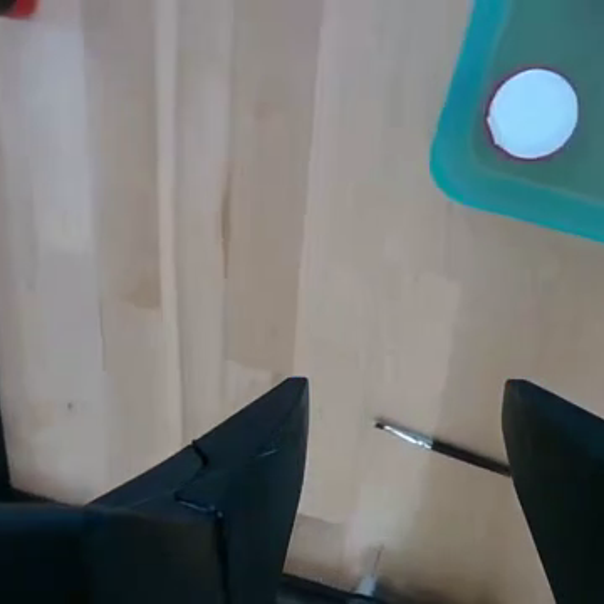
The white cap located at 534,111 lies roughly 0.112 meters from the fingertips.
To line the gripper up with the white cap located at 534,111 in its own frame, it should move 0.047 meters to the right and 0.055 meters up.
